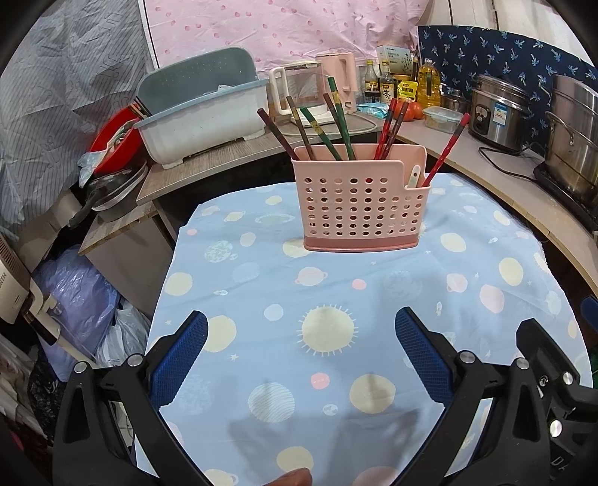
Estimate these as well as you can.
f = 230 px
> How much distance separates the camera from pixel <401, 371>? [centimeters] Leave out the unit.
20.3
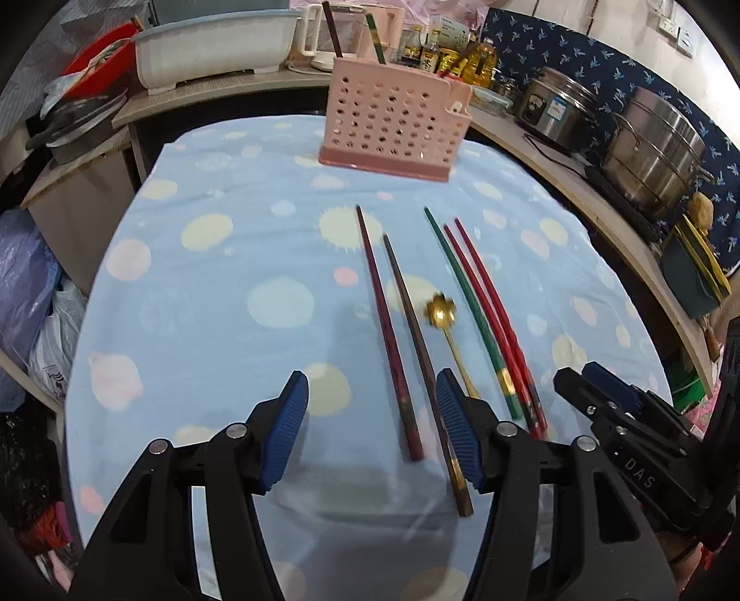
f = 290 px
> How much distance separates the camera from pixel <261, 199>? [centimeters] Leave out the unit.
26.9
